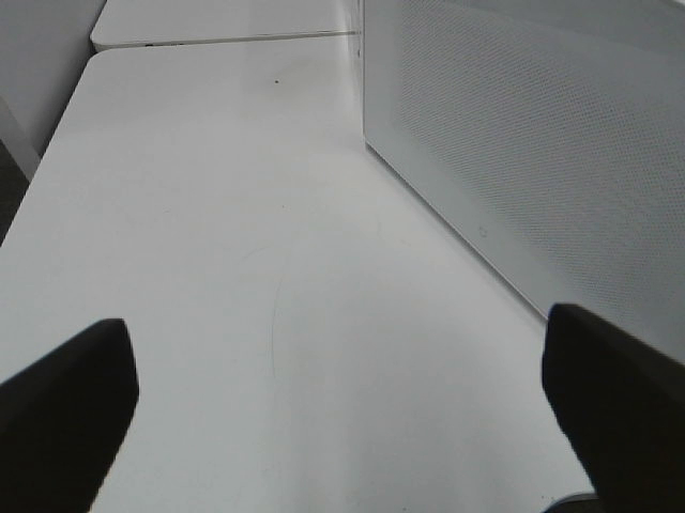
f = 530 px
viewer distance to the spot at (x=414, y=486) = 33.4 cm
viewer distance to the spot at (x=500, y=471) = 33.8 cm
viewer distance to the spot at (x=518, y=326) = 40.7 cm
viewer distance to the spot at (x=260, y=452) = 35.4 cm
viewer distance to the spot at (x=471, y=375) = 38.3 cm
viewer distance to the spot at (x=451, y=495) = 33.0 cm
